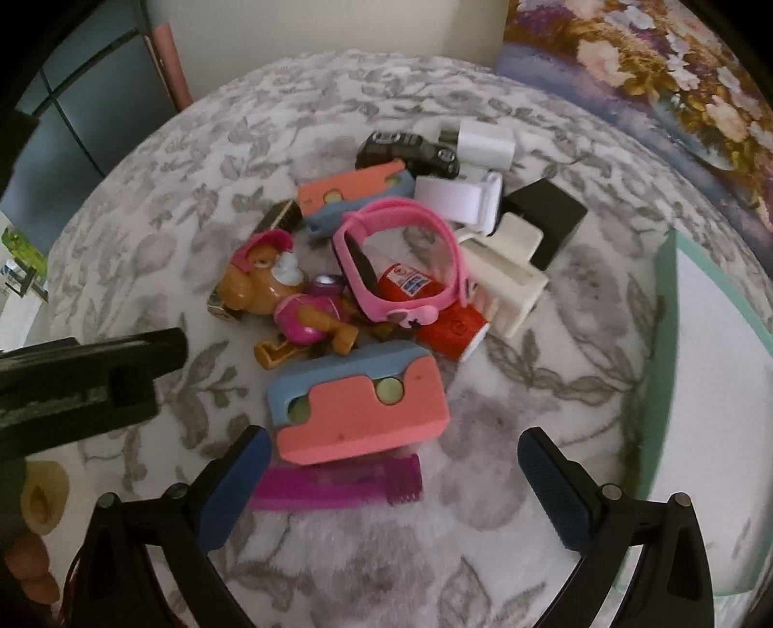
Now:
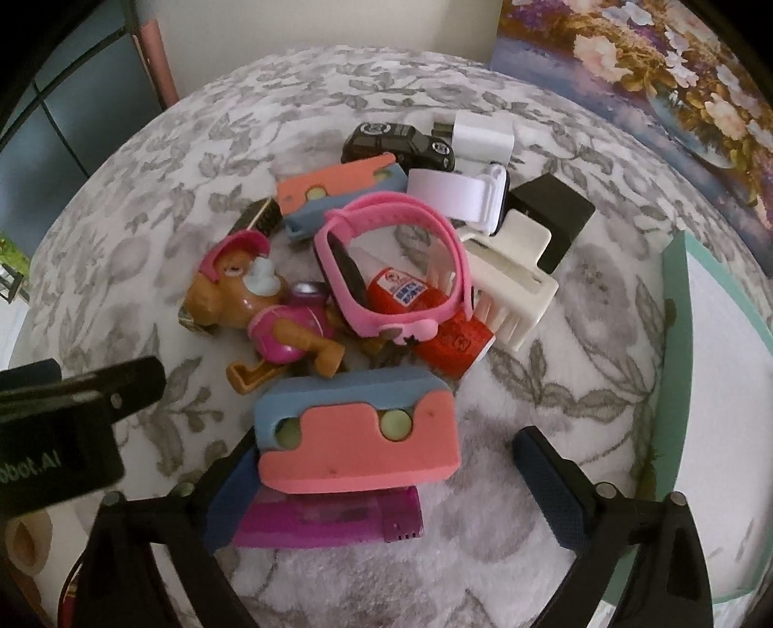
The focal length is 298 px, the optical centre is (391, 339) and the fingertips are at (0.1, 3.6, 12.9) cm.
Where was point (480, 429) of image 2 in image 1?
[476, 406]
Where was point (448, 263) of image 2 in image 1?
[447, 258]
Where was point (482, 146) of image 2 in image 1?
[485, 153]
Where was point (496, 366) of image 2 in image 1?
[492, 351]
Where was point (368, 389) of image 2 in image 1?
[367, 362]
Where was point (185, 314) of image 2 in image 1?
[215, 302]
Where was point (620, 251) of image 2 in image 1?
[613, 250]
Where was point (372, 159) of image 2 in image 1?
[383, 166]
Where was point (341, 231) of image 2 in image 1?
[356, 231]
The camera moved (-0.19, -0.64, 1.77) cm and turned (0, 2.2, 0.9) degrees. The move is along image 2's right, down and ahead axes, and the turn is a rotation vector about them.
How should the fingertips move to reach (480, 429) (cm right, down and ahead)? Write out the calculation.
Same point in image 1: (476, 406)
Lens distortion: too large to triangulate
Depth by eye ≈ 11.2 cm
Right of the camera ≈ 3.6 cm
Down from the camera ≈ 3.6 cm
From the fingertips = (right, down, depth) - fingertips = (3.6, 3.6, 11.2) - (0.1, 3.6, 12.9) = (3.5, 0.0, -1.7) cm
Would closing now pinch that exact spot? maybe
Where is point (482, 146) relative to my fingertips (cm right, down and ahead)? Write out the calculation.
Same point in image 1: (485, 153)
Lens distortion: noticeable, but triangulation still works here
Corrected for the turn = (485, 153) rotated by (0, -2.2, -0.9) degrees = (470, 154)
Disparity in x = 470 - 482 = -12 px
Pixels from centre = 470 - 391 = 79 px
Depth = (focal length * move right - pixels from centre * move ahead) / disparity = (298 * (-0.19) - 79 * 1.77) / (-12) = (-56.62 - 139.83) / (-12) = -196.45 / (-12) = 16.4 cm
Right of the camera ≈ 6.2 cm
Down from the camera ≈ -13.2 cm
From the fingertips = (right, down, depth) - fingertips = (6.2, -13.2, 16.4) - (0.1, 3.6, 12.9) = (6.1, -16.8, 3.5) cm
Would closing now pinch that exact spot? no
